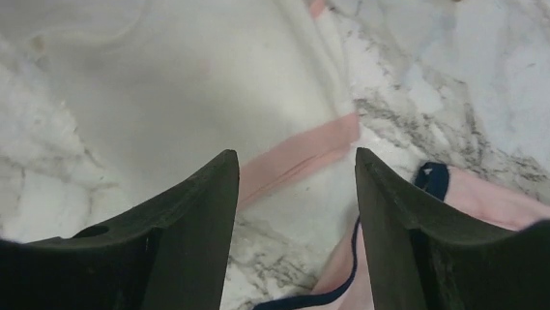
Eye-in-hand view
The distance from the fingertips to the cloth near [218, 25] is 11.8cm.
